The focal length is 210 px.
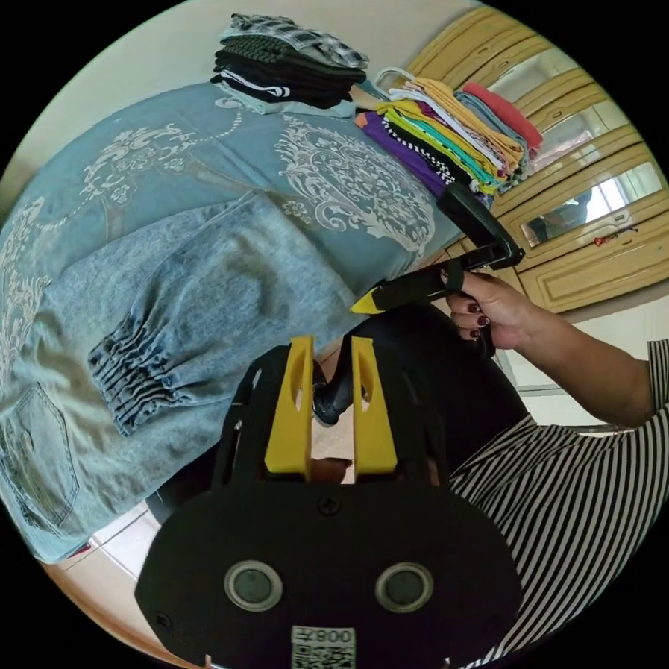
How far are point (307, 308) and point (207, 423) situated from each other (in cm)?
21.5

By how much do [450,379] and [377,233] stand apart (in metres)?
0.332

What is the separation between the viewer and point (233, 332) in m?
0.264

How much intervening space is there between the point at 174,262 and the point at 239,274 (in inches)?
4.02

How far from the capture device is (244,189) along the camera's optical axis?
338mm

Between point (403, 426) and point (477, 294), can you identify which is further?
point (477, 294)

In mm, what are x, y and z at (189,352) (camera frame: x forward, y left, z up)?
(229, 184, -20)

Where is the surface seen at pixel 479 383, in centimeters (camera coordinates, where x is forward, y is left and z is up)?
(30.1, -24.8, -8.0)

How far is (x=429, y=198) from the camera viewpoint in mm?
567

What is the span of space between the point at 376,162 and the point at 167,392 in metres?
0.756

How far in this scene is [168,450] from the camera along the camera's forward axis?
0.190 meters

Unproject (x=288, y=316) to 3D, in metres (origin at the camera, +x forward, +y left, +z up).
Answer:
(0.298, 0.066, 0.026)

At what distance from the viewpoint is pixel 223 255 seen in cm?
27.8

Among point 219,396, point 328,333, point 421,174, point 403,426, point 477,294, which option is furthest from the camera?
point 421,174

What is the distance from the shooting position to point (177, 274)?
242 millimetres

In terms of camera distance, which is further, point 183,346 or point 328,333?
point 328,333

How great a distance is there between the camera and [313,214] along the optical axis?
381mm

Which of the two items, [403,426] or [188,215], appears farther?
[188,215]

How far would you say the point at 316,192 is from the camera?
0.400 m

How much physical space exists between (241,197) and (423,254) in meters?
0.474

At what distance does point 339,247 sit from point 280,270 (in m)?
0.139

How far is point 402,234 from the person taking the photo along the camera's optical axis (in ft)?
1.519

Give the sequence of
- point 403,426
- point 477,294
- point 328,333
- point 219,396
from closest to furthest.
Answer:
point 403,426 < point 477,294 < point 219,396 < point 328,333
